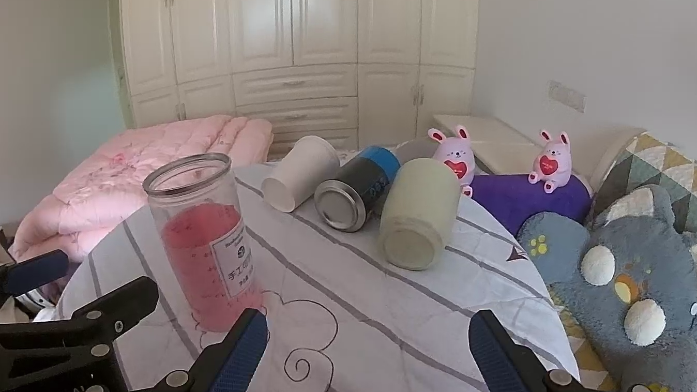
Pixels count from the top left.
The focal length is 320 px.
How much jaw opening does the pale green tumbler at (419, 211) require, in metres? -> Maybe 0.067 metres.
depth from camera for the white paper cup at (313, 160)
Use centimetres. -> It's 39.1 centimetres away.
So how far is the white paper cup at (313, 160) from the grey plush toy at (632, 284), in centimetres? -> About 64.5 centimetres.
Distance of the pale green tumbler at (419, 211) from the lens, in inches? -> About 11.0 inches.
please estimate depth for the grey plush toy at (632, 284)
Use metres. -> The camera is 0.477 metres from the grey plush toy at (632, 284).
